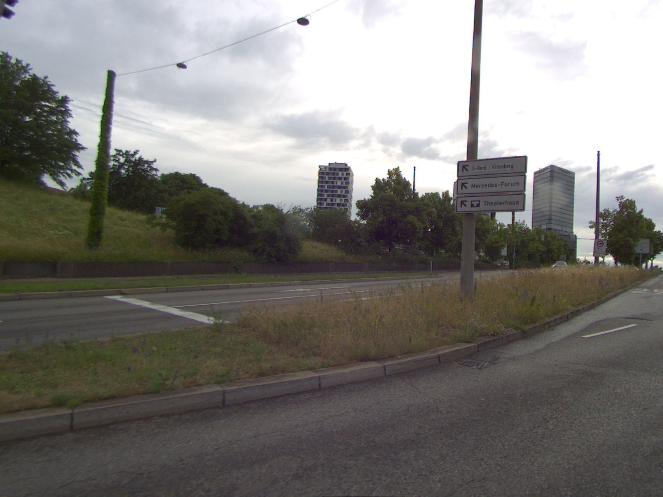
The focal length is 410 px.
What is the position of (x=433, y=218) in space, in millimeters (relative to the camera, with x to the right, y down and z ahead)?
(13448, -3790, 52955)

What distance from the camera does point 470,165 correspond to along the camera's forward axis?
12.0 metres

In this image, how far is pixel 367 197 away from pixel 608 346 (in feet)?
142

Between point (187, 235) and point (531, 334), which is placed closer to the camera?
point (531, 334)

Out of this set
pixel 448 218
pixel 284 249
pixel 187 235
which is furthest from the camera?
pixel 448 218

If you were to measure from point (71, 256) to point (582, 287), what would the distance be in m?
24.9

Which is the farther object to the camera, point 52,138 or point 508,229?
point 508,229

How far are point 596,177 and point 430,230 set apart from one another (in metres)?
20.4

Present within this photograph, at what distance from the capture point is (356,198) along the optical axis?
4774 cm

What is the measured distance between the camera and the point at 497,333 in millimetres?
7485

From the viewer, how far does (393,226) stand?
4510 centimetres

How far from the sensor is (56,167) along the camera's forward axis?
3732 cm

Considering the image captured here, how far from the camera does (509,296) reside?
31.2 ft

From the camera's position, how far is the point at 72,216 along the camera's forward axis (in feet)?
94.1

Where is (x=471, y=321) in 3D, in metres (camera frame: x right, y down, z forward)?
(2.75, 1.37, 7.81)

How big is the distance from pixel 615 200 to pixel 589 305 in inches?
1430

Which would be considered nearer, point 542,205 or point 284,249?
point 542,205

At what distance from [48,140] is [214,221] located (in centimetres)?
1557

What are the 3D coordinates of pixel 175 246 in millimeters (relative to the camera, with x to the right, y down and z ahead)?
(-10497, -111, 28485)

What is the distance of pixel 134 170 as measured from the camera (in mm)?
59885

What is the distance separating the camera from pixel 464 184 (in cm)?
1200

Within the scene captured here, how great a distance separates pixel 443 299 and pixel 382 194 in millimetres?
35253

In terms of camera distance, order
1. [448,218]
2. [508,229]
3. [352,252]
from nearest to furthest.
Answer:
[352,252] → [448,218] → [508,229]
